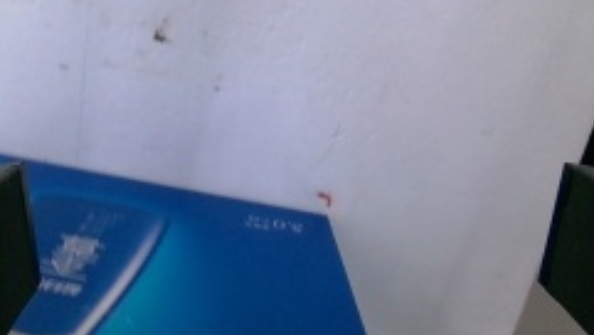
Point column 11, row 112 further away than point column 400, row 240?
no
Guess how far point column 1, row 107 is from the lens.
29.3cm
depth of point column 526, row 94
32.2cm
What distance separates point column 200, row 23 from the camera?
29.1cm
Could you work out the distance between point column 1, row 107 and point column 11, row 112?
0.6cm
From this vantage point, how far off is point column 200, row 52?
29.6cm
Please determine how far apart point column 400, row 240 and point column 200, row 52 are.
16.8cm
